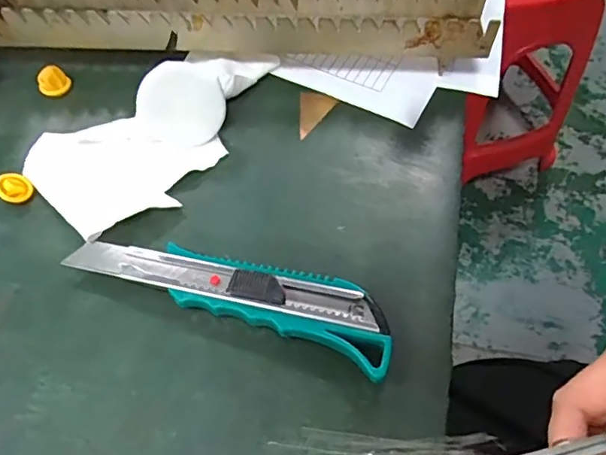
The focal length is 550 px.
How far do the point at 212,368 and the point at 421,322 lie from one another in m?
0.114

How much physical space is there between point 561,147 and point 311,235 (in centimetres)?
115.3

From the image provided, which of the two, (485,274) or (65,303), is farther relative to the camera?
(485,274)

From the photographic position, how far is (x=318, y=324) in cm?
27.8

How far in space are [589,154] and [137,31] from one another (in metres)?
1.188

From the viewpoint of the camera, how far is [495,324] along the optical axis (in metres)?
1.077

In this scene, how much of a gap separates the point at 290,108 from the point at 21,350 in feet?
0.731

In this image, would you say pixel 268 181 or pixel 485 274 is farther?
pixel 485 274

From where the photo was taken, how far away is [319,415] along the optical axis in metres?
0.269

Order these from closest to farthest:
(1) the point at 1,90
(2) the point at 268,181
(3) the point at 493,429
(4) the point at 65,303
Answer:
1. (4) the point at 65,303
2. (2) the point at 268,181
3. (1) the point at 1,90
4. (3) the point at 493,429

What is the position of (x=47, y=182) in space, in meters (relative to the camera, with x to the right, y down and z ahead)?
(-0.156, -0.028, 0.335)

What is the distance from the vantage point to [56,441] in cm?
25.9

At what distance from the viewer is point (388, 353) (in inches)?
10.52

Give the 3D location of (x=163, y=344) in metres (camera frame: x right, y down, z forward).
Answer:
(-0.074, 0.062, 0.290)

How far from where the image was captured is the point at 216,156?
355mm

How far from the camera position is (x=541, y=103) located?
4.323ft

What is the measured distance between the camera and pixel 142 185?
0.335m

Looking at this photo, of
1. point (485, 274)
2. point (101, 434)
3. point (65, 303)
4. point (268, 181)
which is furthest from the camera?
point (485, 274)

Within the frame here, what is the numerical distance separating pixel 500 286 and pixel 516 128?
0.420 m

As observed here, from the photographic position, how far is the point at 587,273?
3.674ft

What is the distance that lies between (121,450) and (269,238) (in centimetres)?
13.7

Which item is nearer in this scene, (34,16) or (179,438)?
(179,438)

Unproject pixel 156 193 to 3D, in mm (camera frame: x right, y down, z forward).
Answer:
(-89, -21, 334)
